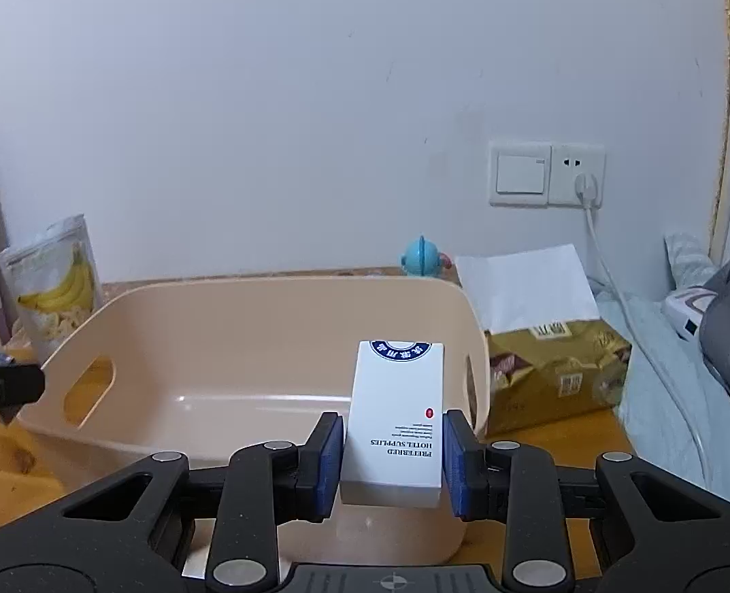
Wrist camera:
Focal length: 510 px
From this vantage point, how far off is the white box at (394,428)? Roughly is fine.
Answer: 5 inches
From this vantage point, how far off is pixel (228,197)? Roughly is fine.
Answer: 27 inches
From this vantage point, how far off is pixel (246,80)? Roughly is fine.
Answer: 24 inches
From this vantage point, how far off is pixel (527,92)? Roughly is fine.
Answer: 24 inches
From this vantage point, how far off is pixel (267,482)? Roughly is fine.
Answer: 3 inches
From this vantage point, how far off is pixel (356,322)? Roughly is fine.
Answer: 16 inches
